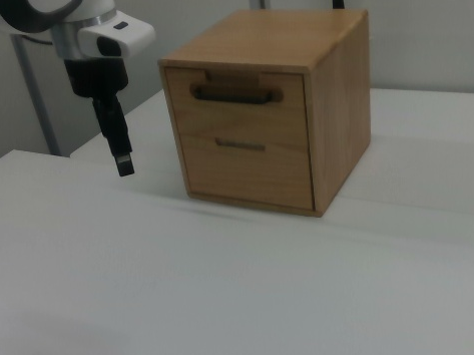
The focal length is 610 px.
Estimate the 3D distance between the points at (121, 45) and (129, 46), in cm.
0.9
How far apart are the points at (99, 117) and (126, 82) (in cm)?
6.0
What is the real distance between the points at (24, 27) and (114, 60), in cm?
14.1
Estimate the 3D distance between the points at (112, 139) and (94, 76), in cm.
8.3
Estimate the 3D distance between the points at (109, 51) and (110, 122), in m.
0.09
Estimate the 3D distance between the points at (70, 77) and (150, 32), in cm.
12.4
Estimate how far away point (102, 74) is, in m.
0.78
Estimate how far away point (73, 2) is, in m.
0.70
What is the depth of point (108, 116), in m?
0.78
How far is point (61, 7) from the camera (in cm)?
67.6
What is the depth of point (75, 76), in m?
0.78
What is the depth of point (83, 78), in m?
0.78
